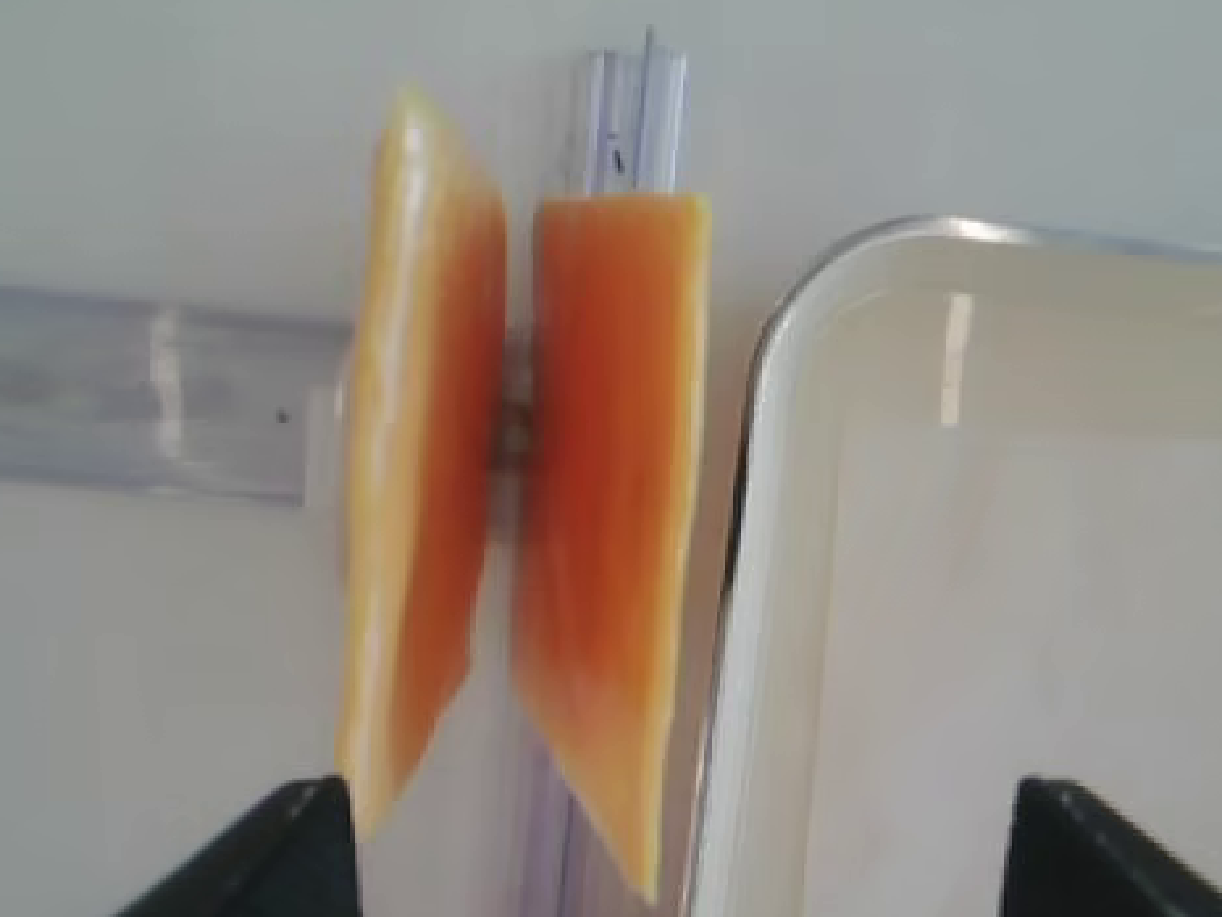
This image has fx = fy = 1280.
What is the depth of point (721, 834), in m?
0.253
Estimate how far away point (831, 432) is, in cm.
24.3
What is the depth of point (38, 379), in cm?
23.8
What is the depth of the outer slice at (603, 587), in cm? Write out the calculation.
Physical size ≈ 8.7 cm
Endpoints: (590, 817), (626, 195)
Size in the image = √((626 - 590)² + (817 - 195)²) = 623 px
Depth = focal length · physical size / size in the image = 1280 · 8.7 / 623 = 17.9 cm
